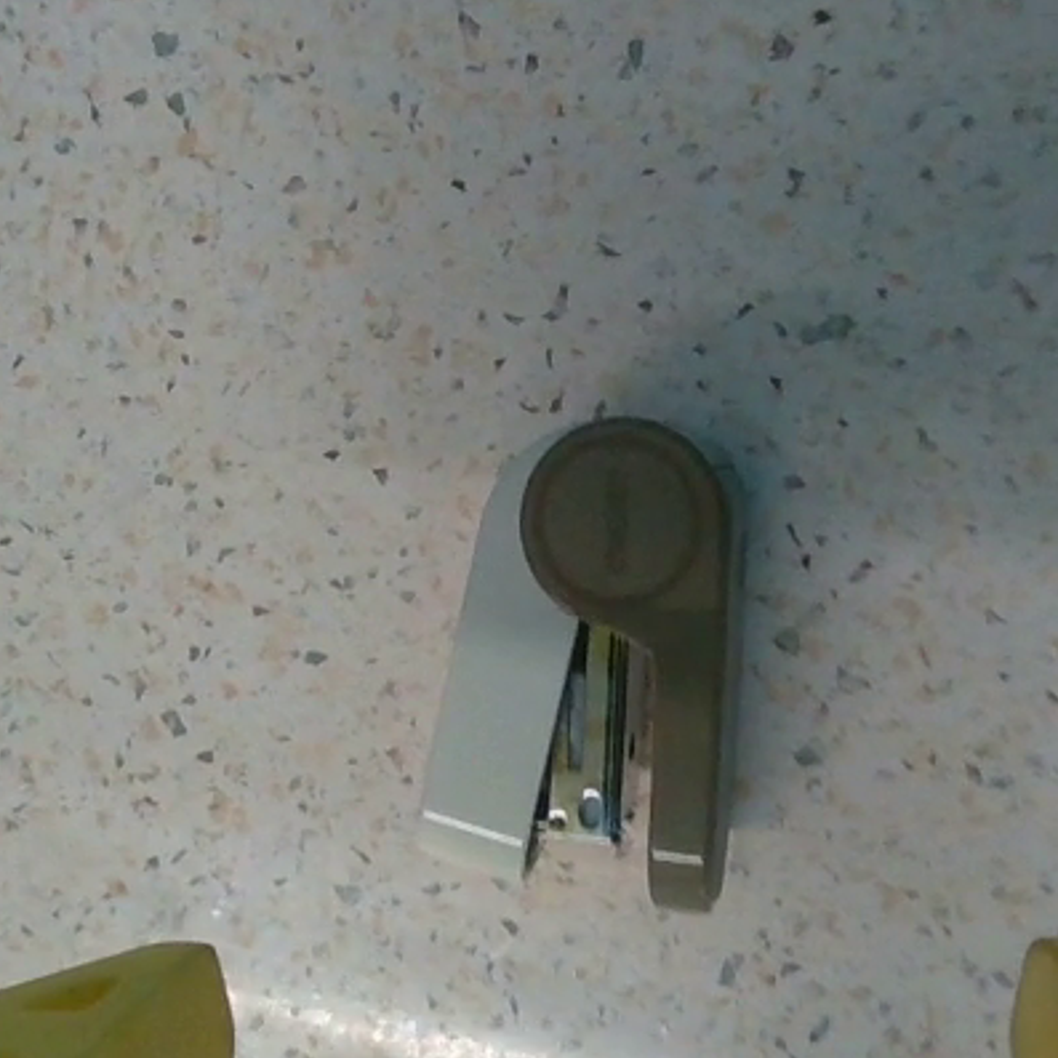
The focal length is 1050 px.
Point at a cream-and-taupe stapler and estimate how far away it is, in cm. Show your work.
Position in the image: (584, 726)
Edges: (571, 842), (650, 421)
Span in pixels = sqrt((650 - 571)^2 + (842 - 421)^2) = 428 px
True span ≈ 5.7 cm
Distance from the camera = focal length * true span / span in pixels = 1050 * 5.7 / 428 = 14.0 cm
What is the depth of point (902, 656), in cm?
14.9
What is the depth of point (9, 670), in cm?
17.6
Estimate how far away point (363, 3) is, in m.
0.15
